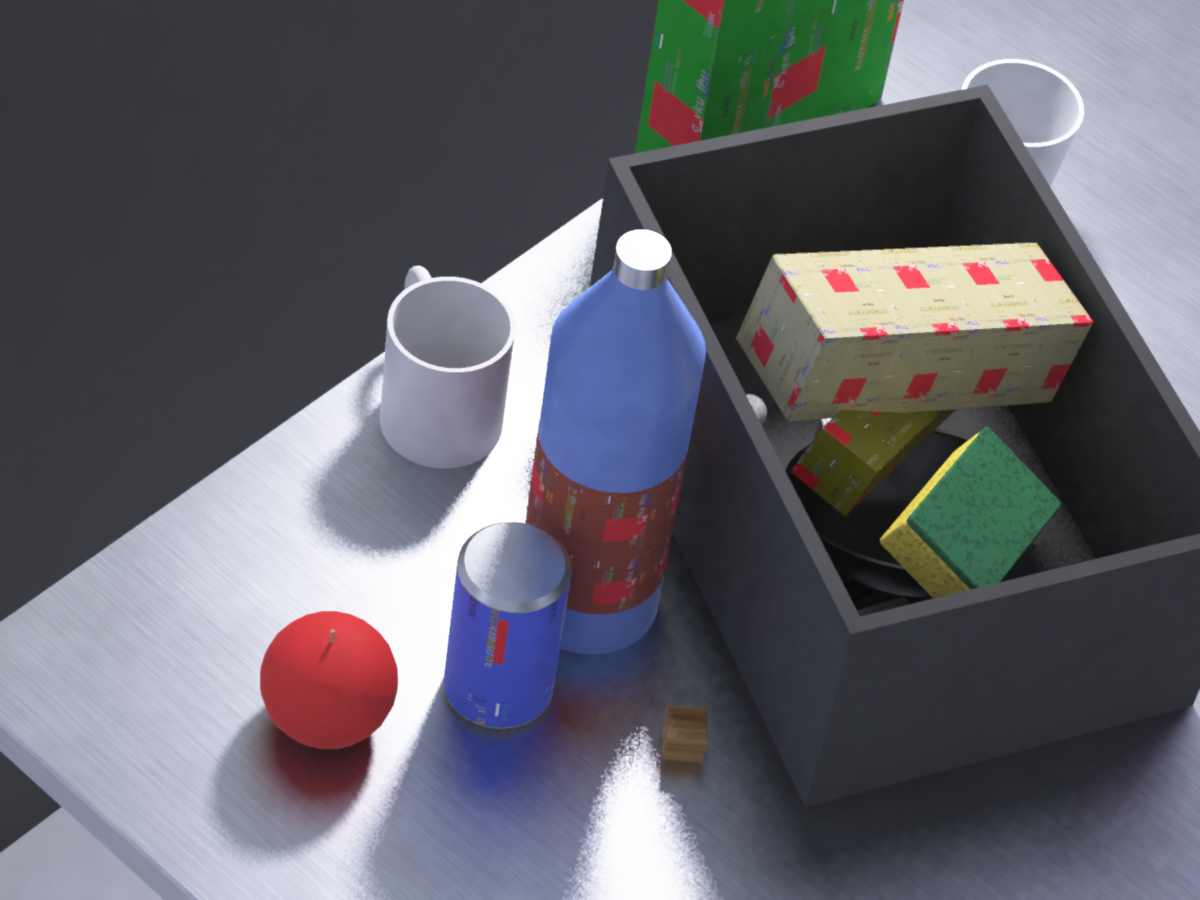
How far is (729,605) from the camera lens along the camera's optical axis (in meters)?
2.096

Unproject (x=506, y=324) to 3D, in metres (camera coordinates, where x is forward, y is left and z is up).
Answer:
(2.156, 0.058, 0.078)

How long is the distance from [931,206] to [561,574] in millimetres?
440

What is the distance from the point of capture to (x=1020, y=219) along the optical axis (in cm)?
218.6

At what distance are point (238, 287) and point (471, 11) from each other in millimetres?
292

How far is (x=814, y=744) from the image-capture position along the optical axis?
2007 millimetres

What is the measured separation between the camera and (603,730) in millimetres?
2065

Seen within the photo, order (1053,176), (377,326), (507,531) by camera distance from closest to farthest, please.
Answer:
1. (507,531)
2. (1053,176)
3. (377,326)

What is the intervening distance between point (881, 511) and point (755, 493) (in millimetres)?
164

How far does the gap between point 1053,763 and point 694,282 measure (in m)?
0.397

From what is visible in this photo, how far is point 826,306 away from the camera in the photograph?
6.653ft

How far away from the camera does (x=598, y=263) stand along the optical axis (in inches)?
86.43

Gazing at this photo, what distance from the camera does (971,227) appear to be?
2258 mm

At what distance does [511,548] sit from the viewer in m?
1.991

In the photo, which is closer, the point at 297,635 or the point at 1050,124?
the point at 297,635

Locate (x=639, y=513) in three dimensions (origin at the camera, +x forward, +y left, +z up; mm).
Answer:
(2002, -23, -37)

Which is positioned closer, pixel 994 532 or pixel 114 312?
pixel 994 532
